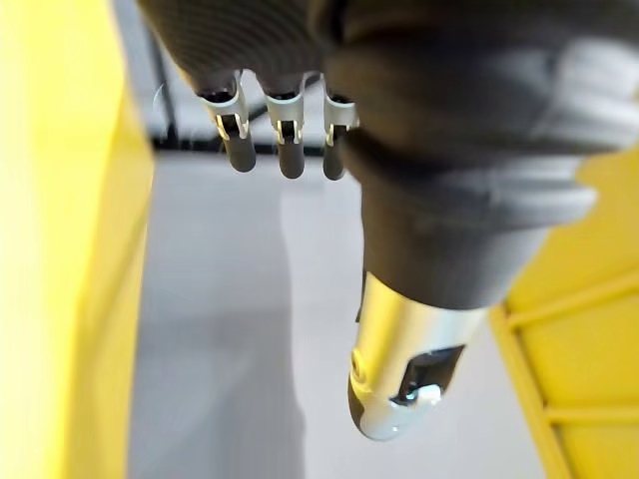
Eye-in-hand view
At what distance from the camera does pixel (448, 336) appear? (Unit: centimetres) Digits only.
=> 7.8
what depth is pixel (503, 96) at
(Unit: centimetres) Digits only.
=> 4.8
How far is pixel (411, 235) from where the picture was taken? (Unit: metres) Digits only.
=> 0.066
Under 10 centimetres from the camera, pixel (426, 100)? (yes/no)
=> yes
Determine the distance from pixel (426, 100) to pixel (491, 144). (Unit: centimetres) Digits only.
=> 1.4
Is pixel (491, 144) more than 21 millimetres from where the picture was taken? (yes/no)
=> yes
